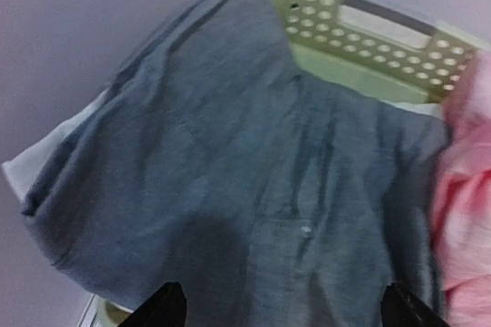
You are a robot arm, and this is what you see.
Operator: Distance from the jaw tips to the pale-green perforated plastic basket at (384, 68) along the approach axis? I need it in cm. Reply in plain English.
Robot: The axial distance from the jaws to the pale-green perforated plastic basket at (384, 68) is 22.1 cm.
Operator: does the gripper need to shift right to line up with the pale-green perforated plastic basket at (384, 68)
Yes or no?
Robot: Yes
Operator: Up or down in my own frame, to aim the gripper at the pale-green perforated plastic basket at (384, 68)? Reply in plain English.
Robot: For pointing at the pale-green perforated plastic basket at (384, 68), the required vertical shift in the end effector's frame is up.
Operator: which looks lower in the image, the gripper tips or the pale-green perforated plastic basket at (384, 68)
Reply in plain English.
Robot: In the image, the gripper tips appear lower than the pale-green perforated plastic basket at (384, 68).
